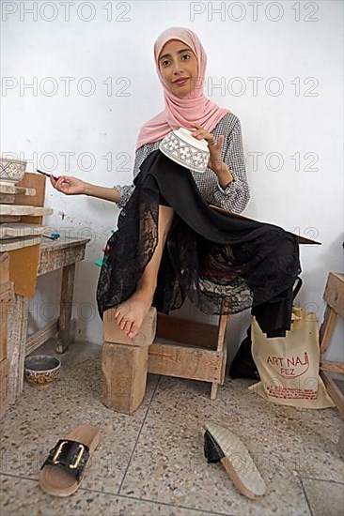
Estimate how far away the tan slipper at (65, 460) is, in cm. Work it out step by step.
Edges: (84, 423), (51, 495)
Real size across the view ≈ 14.4 cm
Size in pixels = sqrt((84 - 51)^2 + (495 - 423)^2) = 79 px
Focal length ≈ 370 px
Depth = focal length * real size / size in pixels = 370 * 14.4 / 79 = 67.4 cm
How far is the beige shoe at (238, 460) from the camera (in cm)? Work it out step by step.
Edges: (204, 429), (266, 490)
Real size across the view ≈ 17.3 cm
Size in pixels = sqrt((266 - 204)^2 + (490 - 429)^2) = 87 px
Depth = focal length * real size / size in pixels = 370 * 17.3 / 87 = 73.6 cm
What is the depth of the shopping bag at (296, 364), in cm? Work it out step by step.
Edges: (294, 306), (294, 408)
Real size across the view ≈ 29.8 cm
Size in pixels = 408 - 306 = 102 px
Depth = focal length * real size / size in pixels = 370 * 29.8 / 102 = 108.1 cm
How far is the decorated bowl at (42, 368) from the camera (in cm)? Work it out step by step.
Edges: (24, 369), (59, 369)
Real size across the view ≈ 10.1 cm
Size in pixels = 59 - 24 = 35 px
Depth = focal length * real size / size in pixels = 370 * 10.1 / 35 = 106.8 cm
